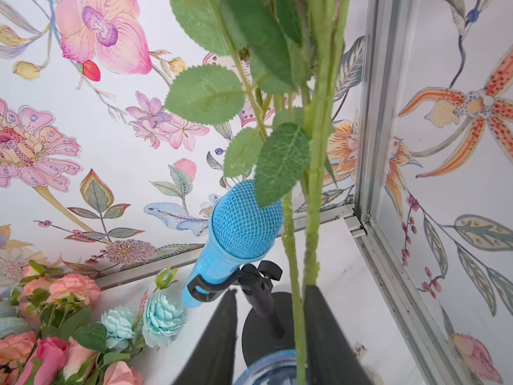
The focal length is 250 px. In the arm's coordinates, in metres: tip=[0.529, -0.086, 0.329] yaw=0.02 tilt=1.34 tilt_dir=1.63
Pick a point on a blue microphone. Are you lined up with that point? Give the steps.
Blue microphone: pixel (243, 226)
Going straight down, the gripper lands at: (297, 375)
Gap right in the image ≈ -0.021 m
Gap up in the image ≈ 0.055 m
Image right, in the arm's axes = (cos(yaw), sin(yaw)) = (cos(0.02), sin(0.02)) = (1.000, 0.020)
Image up, in the arm's axes = (-sin(yaw), cos(yaw)) = (-0.020, 1.000)
Move = gap right · image right + gap up · image up = -0.021 · (1.000, 0.020) + 0.055 · (-0.020, 1.000) = (-0.022, 0.055) m
Target = tip + move = (0.529, -0.086) + (-0.022, 0.055) = (0.507, -0.031) m
Length of the move = √((-0.022)² + 0.055²) = 0.059 m
Lined up (within 0.02 m)? 0.059 ≥ 0.02, so no
